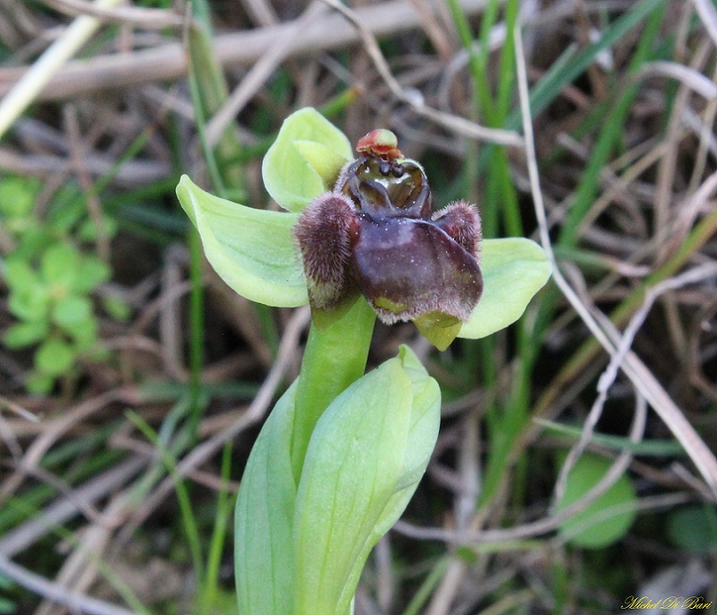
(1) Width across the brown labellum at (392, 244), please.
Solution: about 0.4 in
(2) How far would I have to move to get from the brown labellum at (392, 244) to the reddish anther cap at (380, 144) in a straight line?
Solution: about 0.4 in
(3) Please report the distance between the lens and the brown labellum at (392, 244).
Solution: about 2.8 in
